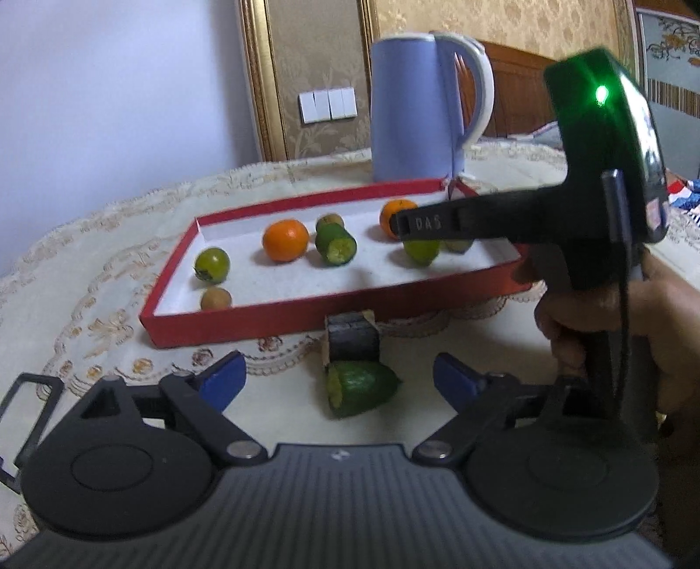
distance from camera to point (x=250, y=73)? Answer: 75.3 cm
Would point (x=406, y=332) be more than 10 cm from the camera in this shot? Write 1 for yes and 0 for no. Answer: 1
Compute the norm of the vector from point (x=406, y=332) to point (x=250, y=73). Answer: 85.4 cm
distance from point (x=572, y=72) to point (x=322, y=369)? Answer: 21.1 cm
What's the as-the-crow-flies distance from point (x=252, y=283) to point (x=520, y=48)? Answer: 159.9 cm
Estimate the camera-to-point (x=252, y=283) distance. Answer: 29.1 cm
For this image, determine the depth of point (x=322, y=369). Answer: 20.5 cm
